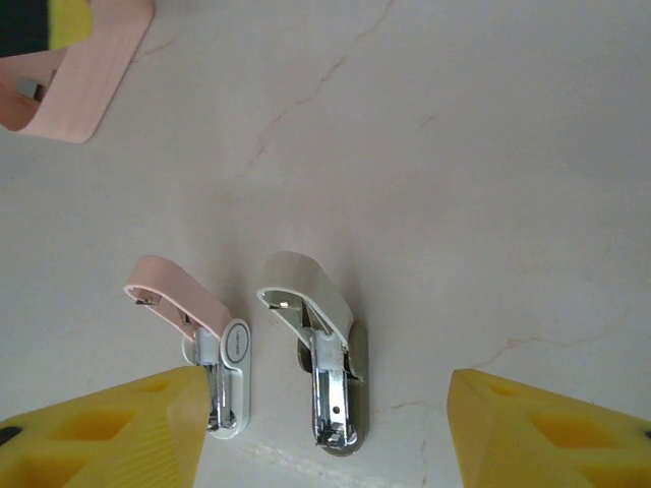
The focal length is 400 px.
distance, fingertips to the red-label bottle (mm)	Not found.
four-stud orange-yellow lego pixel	No four-stud orange-yellow lego in view.
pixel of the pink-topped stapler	(209, 345)
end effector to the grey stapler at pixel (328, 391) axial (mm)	66
